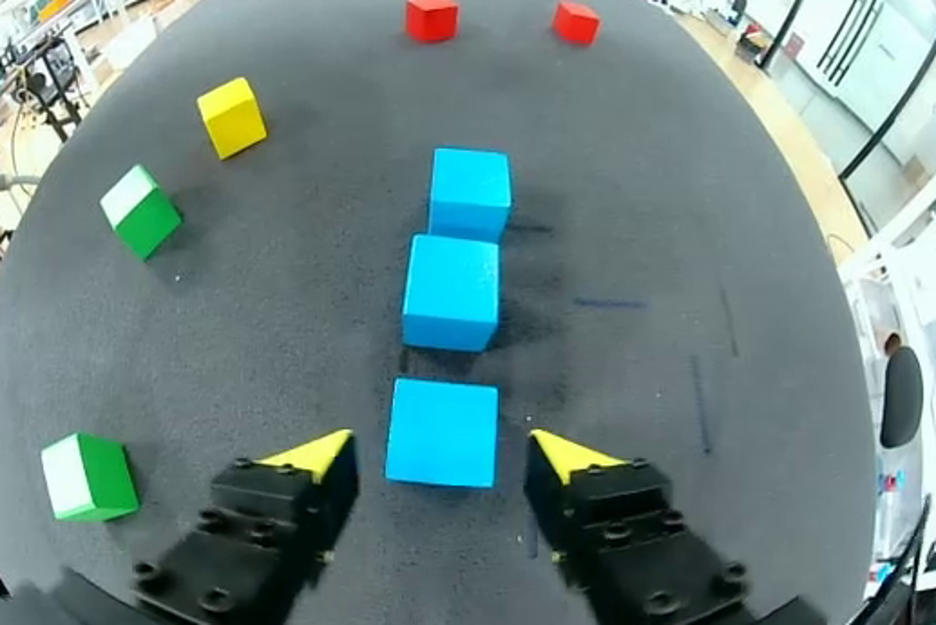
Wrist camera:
Operator: Judging by depth from the camera, is the blue cube located at (440, 439) closer or farther than the red cube located at (433, 13)?
Robot: Closer.
Operator: I need the image direction: is the blue cube located at (440, 439) up or down from the green cube located at (140, 211) in this shot?
Robot: Down.
Operator: Assess: is the blue cube located at (440, 439) too wide for a finger spread of 1 centimetre? Yes or no?
Robot: Yes.
Operator: Which way along the image's horizontal axis does the red cube located at (433, 13) need to go to meet the green cube located at (140, 211)? Reply with left or right.
Robot: Left.
Operator: On the screen, to get to the green cube located at (140, 211), which vertical direction does the red cube located at (433, 13) need to take?
Robot: Down.
Operator: For a robot that picked up the blue cube located at (440, 439), which way would it carry it to reach the yellow cube located at (232, 116), left or right in the frame?
Robot: Left.
Operator: Tell me whether the blue cube located at (440, 439) has to head closer to the camera or farther from the camera to reach the yellow cube located at (232, 116).
Robot: Farther.
Operator: The green cube located at (140, 211) stays put; to reach it, must the red cube located at (433, 13) move farther from the camera or closer to it?
Robot: Closer.
